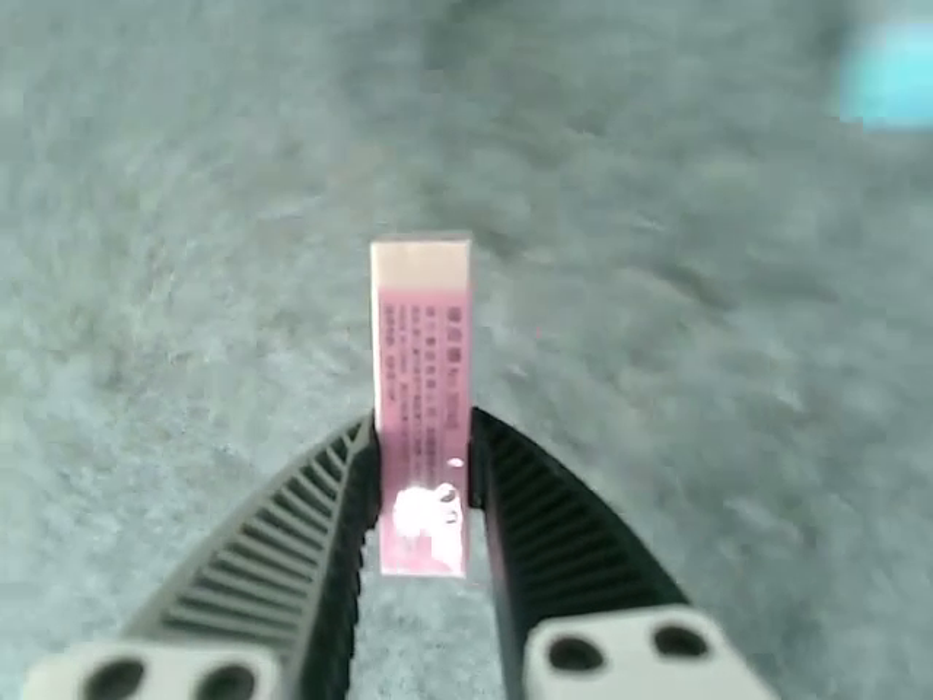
Q: Looking at the pink eraser, how wide is it?
A: 0.018m
Q: Find the distance between the pink eraser and the camera.
[A] 0.120m
[B] 0.063m
[C] 0.228m
A: A
